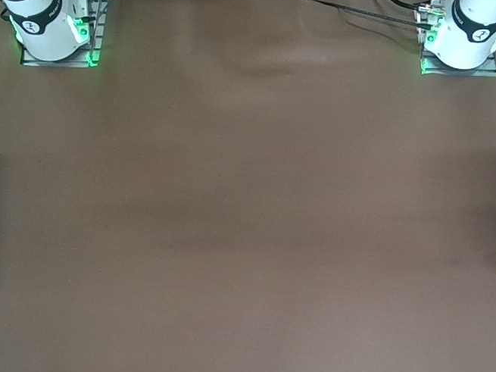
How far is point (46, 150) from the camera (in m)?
1.175
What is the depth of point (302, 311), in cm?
105.0
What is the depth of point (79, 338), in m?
1.030
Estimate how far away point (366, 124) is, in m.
1.194
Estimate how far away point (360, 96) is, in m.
1.217
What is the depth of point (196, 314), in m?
1.048
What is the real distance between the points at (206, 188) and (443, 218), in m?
0.544
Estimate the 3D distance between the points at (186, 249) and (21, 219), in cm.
38.5
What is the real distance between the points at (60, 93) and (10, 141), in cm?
17.0
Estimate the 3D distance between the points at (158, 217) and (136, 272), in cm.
13.5
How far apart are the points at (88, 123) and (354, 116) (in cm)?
64.2
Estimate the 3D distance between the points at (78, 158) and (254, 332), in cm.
58.4
